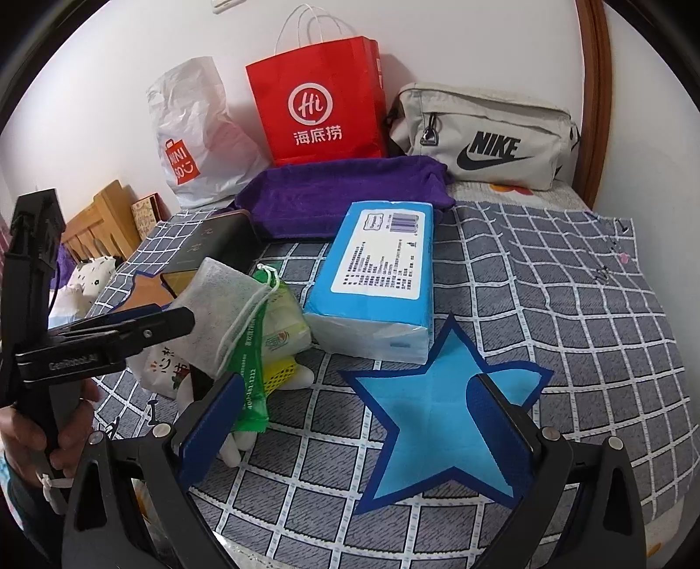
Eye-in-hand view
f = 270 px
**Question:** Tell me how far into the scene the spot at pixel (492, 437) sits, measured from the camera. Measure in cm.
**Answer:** 8.1 cm.

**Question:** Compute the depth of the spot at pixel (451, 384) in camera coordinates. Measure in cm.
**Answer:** 18.8 cm.

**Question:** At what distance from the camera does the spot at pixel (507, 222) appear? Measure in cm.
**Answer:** 32.5 cm.

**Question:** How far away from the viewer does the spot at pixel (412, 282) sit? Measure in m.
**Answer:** 0.191 m.

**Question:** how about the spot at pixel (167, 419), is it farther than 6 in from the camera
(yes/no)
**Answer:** Yes.

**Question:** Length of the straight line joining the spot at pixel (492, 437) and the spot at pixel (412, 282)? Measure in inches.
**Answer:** 5.0 in.

